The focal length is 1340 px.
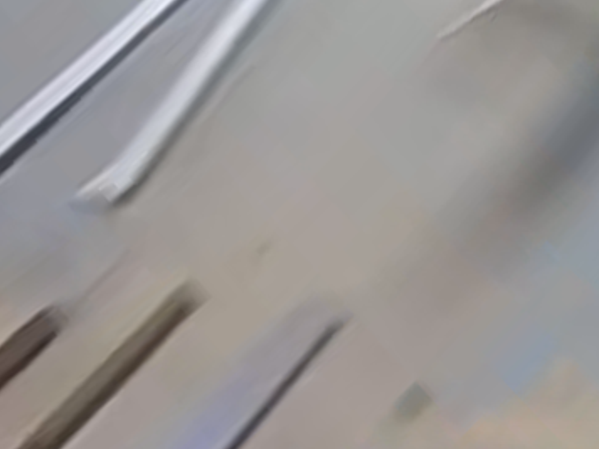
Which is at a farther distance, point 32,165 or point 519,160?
point 32,165

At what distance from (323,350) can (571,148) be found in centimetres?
50.4

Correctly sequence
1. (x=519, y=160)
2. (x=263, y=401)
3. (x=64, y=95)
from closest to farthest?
(x=263, y=401) < (x=519, y=160) < (x=64, y=95)

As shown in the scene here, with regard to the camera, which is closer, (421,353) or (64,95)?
(421,353)

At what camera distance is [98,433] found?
5.951ft

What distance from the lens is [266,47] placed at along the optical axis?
256.2 centimetres

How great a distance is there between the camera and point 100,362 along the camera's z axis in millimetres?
1888

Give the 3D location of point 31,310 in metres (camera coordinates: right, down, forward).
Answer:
(-0.395, 0.127, 2.018)

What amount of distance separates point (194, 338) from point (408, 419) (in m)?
0.331

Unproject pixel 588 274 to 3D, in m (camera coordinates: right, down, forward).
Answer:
(0.395, 0.069, 1.809)

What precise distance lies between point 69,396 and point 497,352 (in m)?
0.583

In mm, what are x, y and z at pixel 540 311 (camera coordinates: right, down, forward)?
(326, 118, 1790)

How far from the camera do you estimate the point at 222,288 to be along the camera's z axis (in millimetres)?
1965

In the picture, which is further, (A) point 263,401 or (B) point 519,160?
(B) point 519,160

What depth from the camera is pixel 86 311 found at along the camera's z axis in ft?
6.448

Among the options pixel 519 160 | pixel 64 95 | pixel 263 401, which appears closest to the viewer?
pixel 263 401

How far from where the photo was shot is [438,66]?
200.9cm

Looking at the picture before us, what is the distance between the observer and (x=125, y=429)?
5.949 ft

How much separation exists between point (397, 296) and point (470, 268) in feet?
0.388

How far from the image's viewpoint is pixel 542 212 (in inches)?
77.15

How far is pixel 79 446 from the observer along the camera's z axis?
5.908 ft

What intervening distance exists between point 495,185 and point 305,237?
29.2cm

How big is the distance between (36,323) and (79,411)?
0.168 m
